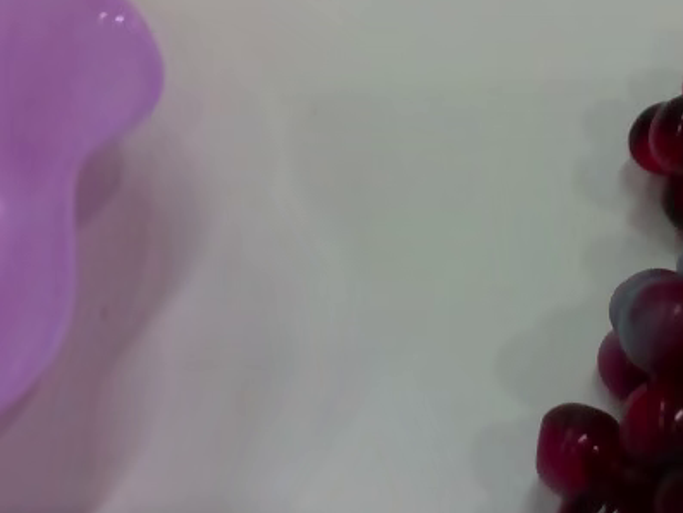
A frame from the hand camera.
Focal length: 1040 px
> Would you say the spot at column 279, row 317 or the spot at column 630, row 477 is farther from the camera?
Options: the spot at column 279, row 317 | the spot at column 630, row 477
the spot at column 279, row 317
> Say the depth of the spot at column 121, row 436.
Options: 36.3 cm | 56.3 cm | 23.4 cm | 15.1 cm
23.4 cm
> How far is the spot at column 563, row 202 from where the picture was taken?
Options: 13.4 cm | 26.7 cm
26.7 cm
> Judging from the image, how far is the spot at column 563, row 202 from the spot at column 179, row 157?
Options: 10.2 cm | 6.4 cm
10.2 cm
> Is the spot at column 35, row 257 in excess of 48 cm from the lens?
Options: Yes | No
No
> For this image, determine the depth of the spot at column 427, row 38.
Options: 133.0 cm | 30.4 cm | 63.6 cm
30.4 cm
